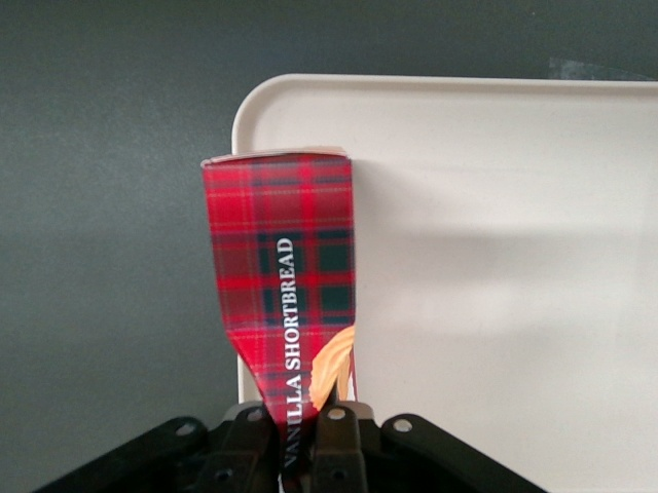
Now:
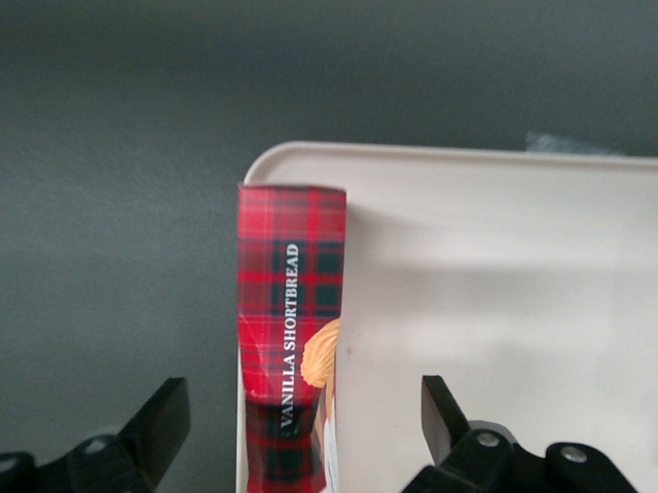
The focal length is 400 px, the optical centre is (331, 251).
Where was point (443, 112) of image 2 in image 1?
[454, 37]
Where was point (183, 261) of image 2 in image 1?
[174, 211]
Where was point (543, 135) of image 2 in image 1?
[566, 62]
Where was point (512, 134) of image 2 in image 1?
[531, 60]
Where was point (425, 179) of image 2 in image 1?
[434, 114]
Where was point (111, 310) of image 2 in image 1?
[101, 266]
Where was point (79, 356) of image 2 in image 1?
[72, 314]
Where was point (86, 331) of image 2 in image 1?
[77, 288]
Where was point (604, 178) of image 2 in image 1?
[634, 108]
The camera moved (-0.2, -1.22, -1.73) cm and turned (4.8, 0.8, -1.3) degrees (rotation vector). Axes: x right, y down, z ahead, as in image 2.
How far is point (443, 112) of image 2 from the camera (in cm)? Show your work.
Same point in image 1: (454, 37)
Lens distortion: small
Corrected for the turn = (454, 37) rotated by (-4.8, -0.8, 1.3) degrees = (447, 82)
Shift in y = 82 - 112 = -30 px
Pixels from centre = 82 - 251 = -169 px
Depth = (focal length * move down - pixels from centre * move ahead) / shift = (400 * (-1.22) - (-169) * (-1.73)) / (-30) = (-488 - 292.37) / (-30) = -780.37 / (-30) = 26.0 cm
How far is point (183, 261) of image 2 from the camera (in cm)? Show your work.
Same point in image 1: (174, 211)
Lens distortion: small
Corrected for the turn = (174, 211) rotated by (-4.8, -0.8, 1.3) degrees = (169, 241)
Shift in y = 241 - 261 = -20 px
Pixels from centre = 241 - 251 = -10 px
Depth = (focal length * move down - pixels from centre * move ahead) / shift = (400 * (-1.22) - (-10) * (-1.73)) / (-20) = (-488 - 17.3) / (-20) = -505.3 / (-20) = 25.3 cm
